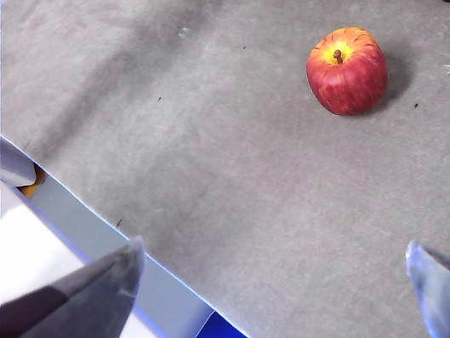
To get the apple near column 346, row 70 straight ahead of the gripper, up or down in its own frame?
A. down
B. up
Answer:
B
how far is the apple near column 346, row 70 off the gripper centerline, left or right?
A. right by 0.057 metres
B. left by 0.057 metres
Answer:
A
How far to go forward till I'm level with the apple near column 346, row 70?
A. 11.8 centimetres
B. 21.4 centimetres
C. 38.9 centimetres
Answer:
B
